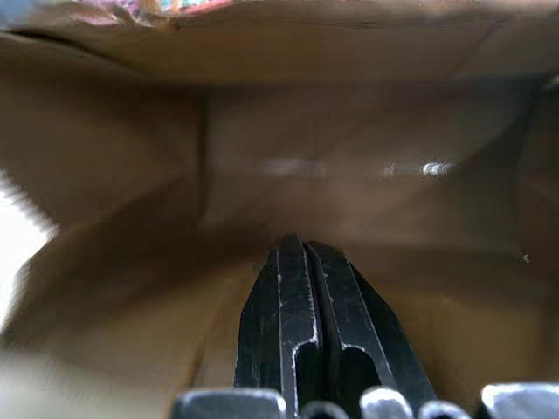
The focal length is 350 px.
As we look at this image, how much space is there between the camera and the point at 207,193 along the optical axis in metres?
0.138

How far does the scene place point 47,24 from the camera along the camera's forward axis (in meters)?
0.073

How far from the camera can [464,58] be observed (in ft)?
0.249

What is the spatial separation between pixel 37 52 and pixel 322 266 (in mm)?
80

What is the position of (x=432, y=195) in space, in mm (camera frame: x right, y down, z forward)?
(53, -5, 115)

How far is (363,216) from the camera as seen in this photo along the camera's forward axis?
12.3 centimetres

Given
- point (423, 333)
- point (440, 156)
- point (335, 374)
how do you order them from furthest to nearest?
point (440, 156)
point (423, 333)
point (335, 374)

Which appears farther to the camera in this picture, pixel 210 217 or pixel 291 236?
pixel 210 217

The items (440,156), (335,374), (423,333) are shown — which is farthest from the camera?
(440,156)

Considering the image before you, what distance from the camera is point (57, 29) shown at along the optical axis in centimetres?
7.4

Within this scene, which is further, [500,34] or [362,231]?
[362,231]

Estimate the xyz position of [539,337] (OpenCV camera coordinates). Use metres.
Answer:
(0.060, 0.029, 0.077)

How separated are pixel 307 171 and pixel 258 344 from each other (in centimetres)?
8.1

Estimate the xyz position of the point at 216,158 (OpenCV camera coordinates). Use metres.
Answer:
(-0.023, -0.021, 0.138)

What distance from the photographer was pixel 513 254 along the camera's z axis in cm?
10.2

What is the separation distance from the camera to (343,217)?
0.125 meters

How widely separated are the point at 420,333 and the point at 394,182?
5.4 cm

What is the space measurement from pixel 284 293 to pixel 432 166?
78 millimetres

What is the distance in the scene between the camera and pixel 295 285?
6.7cm

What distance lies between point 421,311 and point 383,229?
0.124ft

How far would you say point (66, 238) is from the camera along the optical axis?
0.301 feet

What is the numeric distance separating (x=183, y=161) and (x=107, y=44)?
0.181 feet

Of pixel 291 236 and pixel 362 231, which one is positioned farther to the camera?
pixel 362 231
